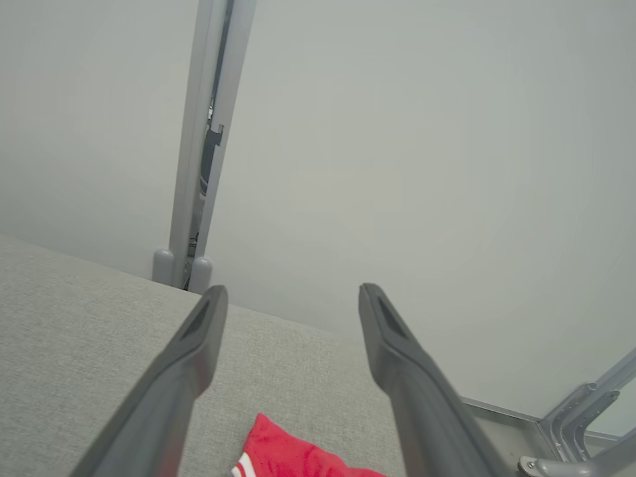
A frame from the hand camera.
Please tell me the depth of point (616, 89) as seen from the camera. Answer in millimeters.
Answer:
roughly 514 millimetres
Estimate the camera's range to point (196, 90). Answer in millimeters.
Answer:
roughly 508 millimetres
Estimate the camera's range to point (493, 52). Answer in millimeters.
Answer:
roughly 496 millimetres
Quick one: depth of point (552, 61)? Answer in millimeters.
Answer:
roughly 500 millimetres
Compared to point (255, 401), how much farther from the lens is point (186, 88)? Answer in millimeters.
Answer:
roughly 236 millimetres
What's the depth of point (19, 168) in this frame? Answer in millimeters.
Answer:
roughly 539 millimetres
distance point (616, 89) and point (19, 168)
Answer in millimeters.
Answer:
roughly 969 millimetres
